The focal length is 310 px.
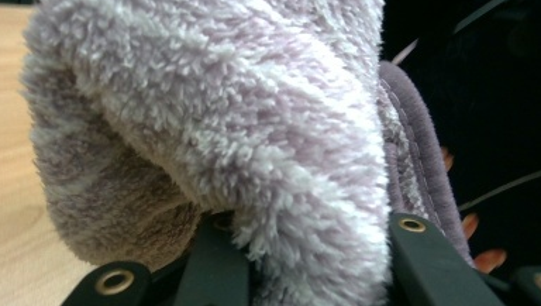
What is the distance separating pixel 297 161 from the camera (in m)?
0.062

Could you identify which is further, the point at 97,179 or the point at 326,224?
the point at 97,179

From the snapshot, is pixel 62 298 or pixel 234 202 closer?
pixel 234 202

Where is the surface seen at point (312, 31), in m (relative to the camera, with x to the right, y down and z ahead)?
(0.009, -0.027, 0.069)

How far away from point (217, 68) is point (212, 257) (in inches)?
1.54

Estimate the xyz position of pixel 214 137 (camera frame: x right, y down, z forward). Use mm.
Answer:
(-12, -3, 64)

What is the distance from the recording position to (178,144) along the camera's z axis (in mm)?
67

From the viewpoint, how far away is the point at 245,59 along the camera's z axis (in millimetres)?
63

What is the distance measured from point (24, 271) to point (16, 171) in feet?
0.210

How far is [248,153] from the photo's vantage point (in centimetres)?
6.2

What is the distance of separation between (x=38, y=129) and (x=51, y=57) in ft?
0.068

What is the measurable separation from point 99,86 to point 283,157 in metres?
0.044

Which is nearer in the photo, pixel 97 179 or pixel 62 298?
pixel 97 179

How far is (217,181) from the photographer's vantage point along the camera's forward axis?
6.5cm

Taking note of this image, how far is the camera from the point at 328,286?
6.1 cm

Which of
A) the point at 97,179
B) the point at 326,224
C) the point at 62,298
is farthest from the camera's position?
the point at 62,298

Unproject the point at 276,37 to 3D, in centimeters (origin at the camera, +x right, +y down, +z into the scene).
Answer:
(0.1, -2.4, 6.5)

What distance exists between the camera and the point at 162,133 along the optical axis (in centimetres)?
6.7

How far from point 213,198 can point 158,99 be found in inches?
0.96

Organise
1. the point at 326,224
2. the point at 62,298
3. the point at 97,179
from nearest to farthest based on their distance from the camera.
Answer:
the point at 326,224 < the point at 97,179 < the point at 62,298

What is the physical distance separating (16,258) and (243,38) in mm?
157

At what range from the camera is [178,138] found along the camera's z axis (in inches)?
2.61

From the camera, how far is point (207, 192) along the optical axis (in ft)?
0.223
